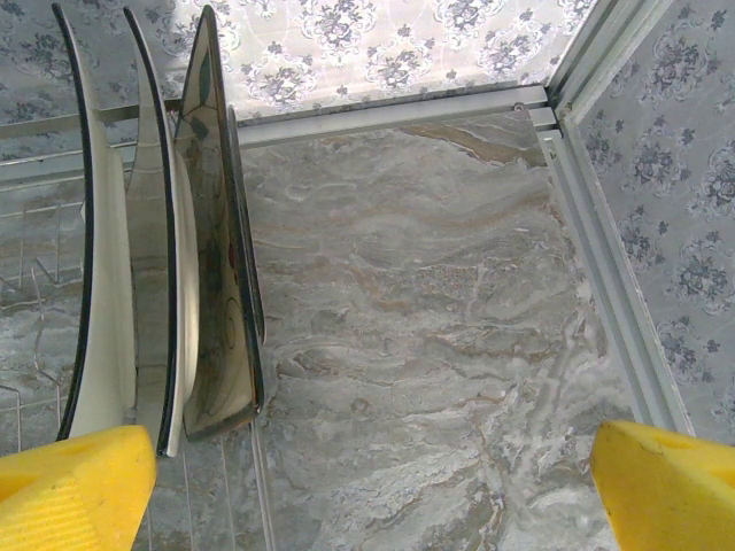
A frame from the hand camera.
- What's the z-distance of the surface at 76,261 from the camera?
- about 40.8 centimeters
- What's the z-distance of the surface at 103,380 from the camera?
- about 17.5 centimeters
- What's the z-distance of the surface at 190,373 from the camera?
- about 18.2 centimeters
